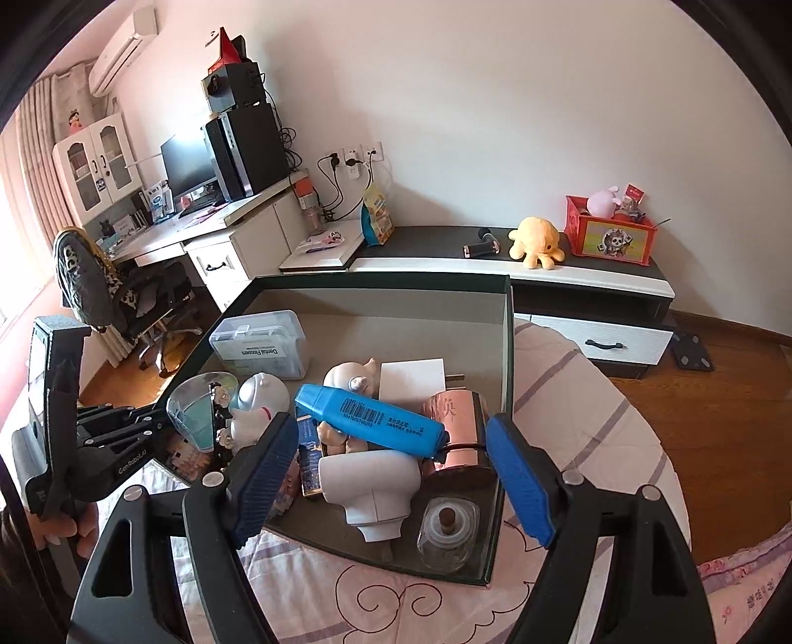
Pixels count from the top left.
[request] How wide does the hand have to open to take the blue plastic highlighter pen at <367, 419>?
[reply] 2.4 cm.
[request] What is the depth value of the blue plastic highlighter pen at <367, 419>?
[reply] 17.3 cm.
[request] Let me know the depth of the red toy crate at <592, 238>.
[reply] 83.8 cm.
